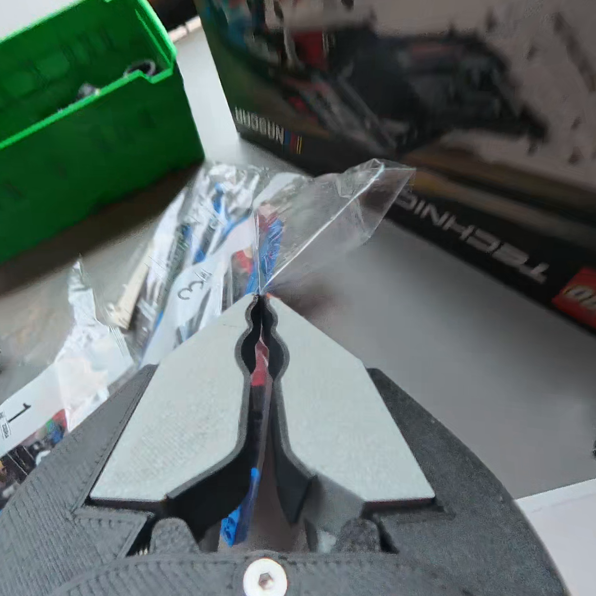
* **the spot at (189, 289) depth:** 26 cm
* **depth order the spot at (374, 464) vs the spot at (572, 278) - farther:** The spot at (572, 278)
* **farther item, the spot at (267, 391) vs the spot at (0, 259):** The spot at (0, 259)
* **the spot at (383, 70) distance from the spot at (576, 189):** 12 cm
